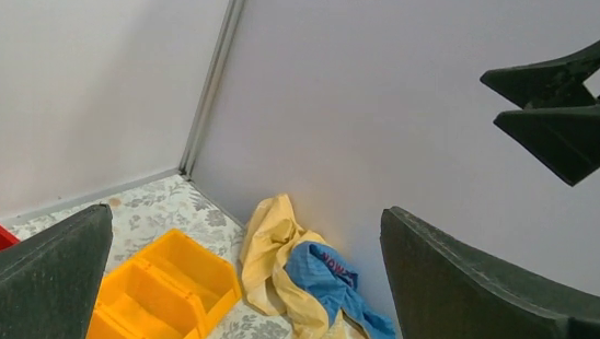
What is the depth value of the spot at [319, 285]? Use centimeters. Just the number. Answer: 94.3
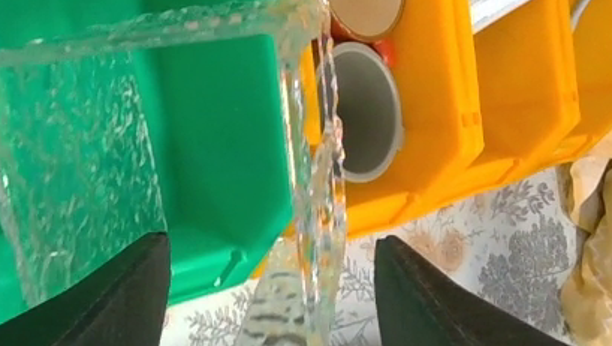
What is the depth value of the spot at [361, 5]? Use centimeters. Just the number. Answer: 31.1
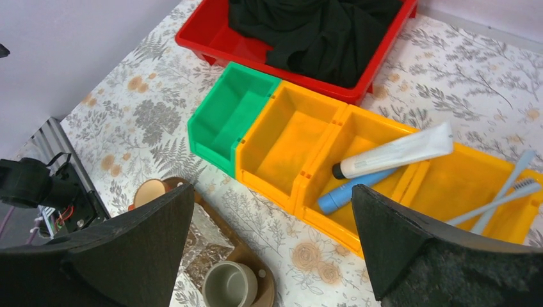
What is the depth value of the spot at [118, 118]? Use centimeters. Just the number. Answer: 68.1
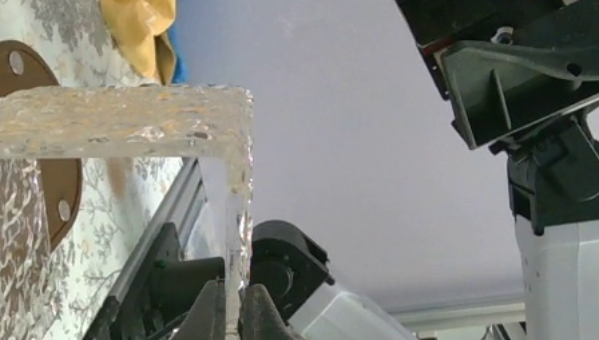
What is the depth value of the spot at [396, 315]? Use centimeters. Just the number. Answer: 83.7
